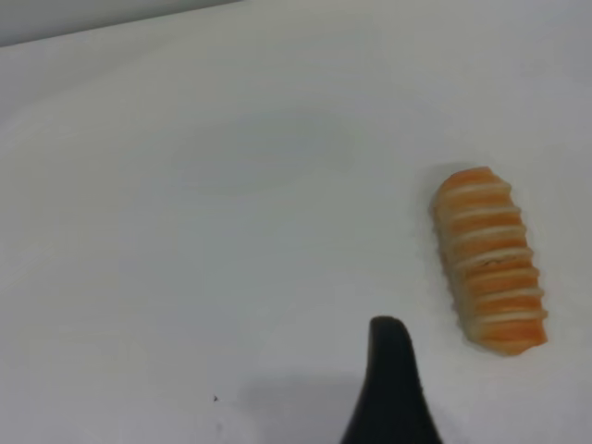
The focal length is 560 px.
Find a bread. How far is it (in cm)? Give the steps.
Position in the image: (490, 261)
Edges: (462, 171), (516, 354)
Size in the image = √((516 − 462)² + (354 − 171)²) = 191 px
True size ≈ 14.6 cm
Distance = focal length × true size ÷ size in the image = 560 × 14.6 ÷ 191 = 42.8 cm
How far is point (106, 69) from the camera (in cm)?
54.9
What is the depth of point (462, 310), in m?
0.439
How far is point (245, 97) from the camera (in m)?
0.531
